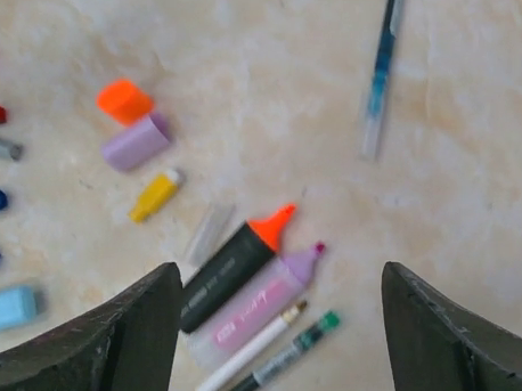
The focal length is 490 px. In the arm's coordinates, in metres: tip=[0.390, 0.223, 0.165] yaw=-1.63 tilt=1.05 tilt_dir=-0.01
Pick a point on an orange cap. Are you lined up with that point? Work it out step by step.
Orange cap: pixel (125, 102)
Where the gripper would land, going straight down: (308, 286)
Error right in the image ≈ -0.111 m
Error up in the image ≈ 0.112 m
Image right, in the arm's axes = (cos(yaw), sin(yaw)) = (cos(-1.63), sin(-1.63)) = (-0.059, -0.998)
Image up, in the arm's axes = (-sin(yaw), cos(yaw)) = (0.998, -0.059)
Move = error right × image right + error up × image up = -0.111 × (-0.059, -0.998) + 0.112 × (0.998, -0.059) = (0.118, 0.104) m
New position = tip + move = (0.390, 0.223) + (0.118, 0.104) = (0.508, 0.327) m
Distance to move = √(0.118² + 0.104²) = 0.157 m
Lined up (within 0.02 m)? 0.157 ≥ 0.02, so no
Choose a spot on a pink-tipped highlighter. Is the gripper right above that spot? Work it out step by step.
Pink-tipped highlighter: pixel (269, 292)
Where the gripper would land, going straight down: (308, 286)
Error right in the image ≈ -0.023 m
Error up in the image ≈ -0.003 m
Image right, in the arm's axes = (cos(yaw), sin(yaw)) = (cos(-1.63), sin(-1.63)) = (-0.059, -0.998)
Image up, in the arm's axes = (-sin(yaw), cos(yaw)) = (0.998, -0.059)
Move = error right × image right + error up × image up = -0.023 × (-0.059, -0.998) + (-0.003) × (0.998, -0.059) = (-0.002, 0.023) m
New position = tip + move = (0.390, 0.223) + (-0.002, 0.023) = (0.388, 0.246) m
Distance to move = √((-0.002)² + 0.023²) = 0.023 m
Lined up (within 0.02 m)? 0.023 ≥ 0.02, so no
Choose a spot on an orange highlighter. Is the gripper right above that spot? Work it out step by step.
Orange highlighter: pixel (250, 249)
Where the gripper would land, going straight down: (308, 286)
Error right in the image ≈ -0.034 m
Error up in the image ≈ 0.021 m
Image right, in the arm's axes = (cos(yaw), sin(yaw)) = (cos(-1.63), sin(-1.63)) = (-0.059, -0.998)
Image up, in the arm's axes = (-sin(yaw), cos(yaw)) = (0.998, -0.059)
Move = error right × image right + error up × image up = -0.034 × (-0.059, -0.998) + 0.021 × (0.998, -0.059) = (0.023, 0.033) m
New position = tip + move = (0.390, 0.223) + (0.023, 0.033) = (0.413, 0.256) m
Distance to move = √(0.023² + 0.033²) = 0.040 m
Lined up (within 0.02 m)? 0.040 ≥ 0.02, so no
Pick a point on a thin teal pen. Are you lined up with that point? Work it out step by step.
Thin teal pen: pixel (260, 377)
Where the gripper would land, going straight down: (308, 286)
Error right in the image ≈ -0.029 m
Error up in the image ≈ -0.053 m
Image right, in the arm's axes = (cos(yaw), sin(yaw)) = (cos(-1.63), sin(-1.63)) = (-0.059, -0.998)
Image up, in the arm's axes = (-sin(yaw), cos(yaw)) = (0.998, -0.059)
Move = error right × image right + error up × image up = -0.029 × (-0.059, -0.998) + (-0.053) × (0.998, -0.059) = (-0.051, 0.032) m
New position = tip + move = (0.390, 0.223) + (-0.051, 0.032) = (0.339, 0.255) m
Distance to move = √((-0.051)² + 0.032²) = 0.060 m
Lined up (within 0.02 m)? 0.060 ≥ 0.02, so no
